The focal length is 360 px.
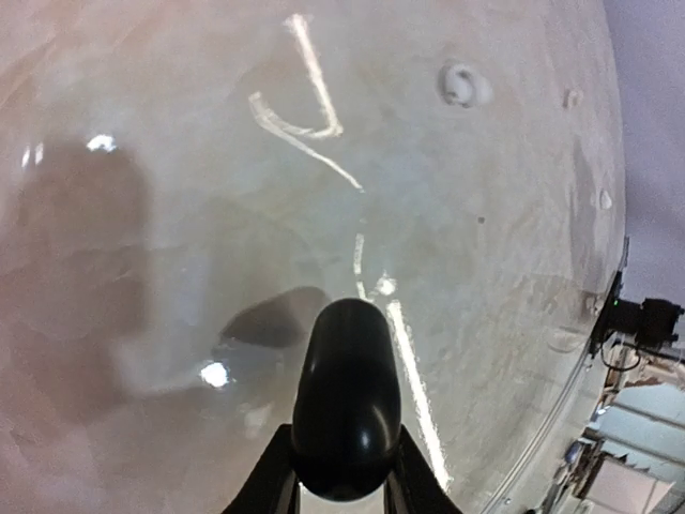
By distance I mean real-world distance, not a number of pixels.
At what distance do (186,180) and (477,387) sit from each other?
22.8 centimetres

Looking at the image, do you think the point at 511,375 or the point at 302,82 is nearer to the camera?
the point at 302,82

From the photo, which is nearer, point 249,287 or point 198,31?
point 198,31

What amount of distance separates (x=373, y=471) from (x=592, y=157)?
0.426 metres

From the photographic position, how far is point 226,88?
10.2 cm

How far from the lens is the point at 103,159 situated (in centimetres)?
8.5

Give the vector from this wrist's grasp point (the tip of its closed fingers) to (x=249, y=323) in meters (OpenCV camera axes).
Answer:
(-0.031, -0.028, 0.029)

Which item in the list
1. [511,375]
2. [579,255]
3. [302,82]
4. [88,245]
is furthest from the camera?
[579,255]

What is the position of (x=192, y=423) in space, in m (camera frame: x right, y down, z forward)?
(-0.052, 0.061, 0.112)

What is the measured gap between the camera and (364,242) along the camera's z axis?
5.78 inches

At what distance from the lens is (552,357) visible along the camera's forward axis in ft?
1.118

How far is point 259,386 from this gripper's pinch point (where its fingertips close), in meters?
0.046

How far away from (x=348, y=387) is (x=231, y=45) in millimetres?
105

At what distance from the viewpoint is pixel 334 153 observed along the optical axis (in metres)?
0.131

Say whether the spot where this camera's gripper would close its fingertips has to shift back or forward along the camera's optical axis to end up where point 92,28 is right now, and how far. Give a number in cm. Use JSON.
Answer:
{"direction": "back", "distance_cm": 1.9}

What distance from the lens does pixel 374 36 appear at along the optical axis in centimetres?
13.3

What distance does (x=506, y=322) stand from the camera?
0.243m

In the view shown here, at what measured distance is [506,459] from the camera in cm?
32.2

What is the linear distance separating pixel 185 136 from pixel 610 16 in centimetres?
74.8

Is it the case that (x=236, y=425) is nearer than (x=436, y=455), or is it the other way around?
(x=236, y=425)

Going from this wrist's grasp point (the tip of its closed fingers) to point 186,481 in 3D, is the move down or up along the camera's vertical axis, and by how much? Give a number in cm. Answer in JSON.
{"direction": "down", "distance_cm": 3.5}

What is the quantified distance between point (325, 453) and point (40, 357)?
0.087m

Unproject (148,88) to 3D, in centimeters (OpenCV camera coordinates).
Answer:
(-5.5, -4.7, 8.8)

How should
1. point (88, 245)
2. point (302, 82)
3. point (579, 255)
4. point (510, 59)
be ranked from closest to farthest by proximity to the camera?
1. point (88, 245)
2. point (302, 82)
3. point (510, 59)
4. point (579, 255)

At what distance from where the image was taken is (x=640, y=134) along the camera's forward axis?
1.687 feet

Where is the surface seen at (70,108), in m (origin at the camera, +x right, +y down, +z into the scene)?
(-0.074, -0.039, 0.076)

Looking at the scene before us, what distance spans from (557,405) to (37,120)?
1.864ft
